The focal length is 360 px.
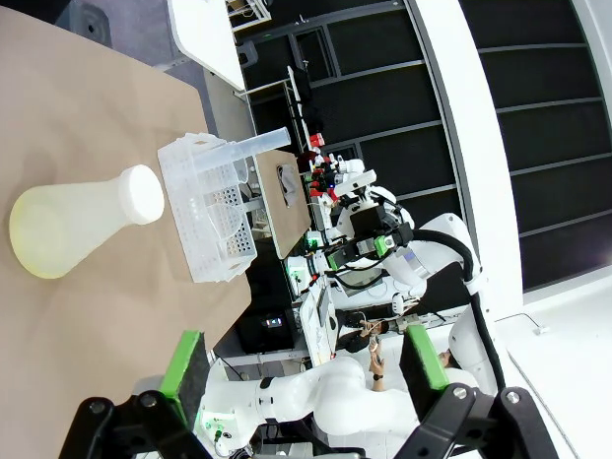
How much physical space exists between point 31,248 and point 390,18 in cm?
533.1

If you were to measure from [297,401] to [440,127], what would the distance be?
4.53 meters

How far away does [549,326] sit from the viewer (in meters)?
3.71

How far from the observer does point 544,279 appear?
4.33 meters

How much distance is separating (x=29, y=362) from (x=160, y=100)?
577mm

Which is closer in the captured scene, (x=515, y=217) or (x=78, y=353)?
(x=78, y=353)

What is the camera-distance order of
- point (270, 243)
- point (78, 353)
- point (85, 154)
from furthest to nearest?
point (270, 243) > point (85, 154) > point (78, 353)

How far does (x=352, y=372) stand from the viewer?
2.491 ft

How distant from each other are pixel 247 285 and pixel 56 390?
652 mm

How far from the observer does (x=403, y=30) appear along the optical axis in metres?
4.35

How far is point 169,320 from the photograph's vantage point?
0.55m

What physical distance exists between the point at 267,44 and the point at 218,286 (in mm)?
4903

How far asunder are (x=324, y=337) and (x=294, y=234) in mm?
709

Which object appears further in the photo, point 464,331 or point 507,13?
point 507,13

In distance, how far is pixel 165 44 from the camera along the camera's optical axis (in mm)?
2703

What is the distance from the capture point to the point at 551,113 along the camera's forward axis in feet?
12.75

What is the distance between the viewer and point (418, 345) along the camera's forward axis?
0.443ft

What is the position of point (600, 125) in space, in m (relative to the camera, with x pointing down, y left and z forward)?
(-1.549, -4.287, 3.753)

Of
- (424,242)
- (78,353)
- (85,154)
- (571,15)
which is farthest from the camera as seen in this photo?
(571,15)

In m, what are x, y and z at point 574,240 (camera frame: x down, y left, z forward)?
(0.140, -3.906, 4.164)

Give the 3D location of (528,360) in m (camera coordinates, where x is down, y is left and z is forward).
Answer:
(1.478, -2.532, 3.302)

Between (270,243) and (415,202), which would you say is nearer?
(270,243)

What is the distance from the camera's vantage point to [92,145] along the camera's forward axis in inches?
17.49
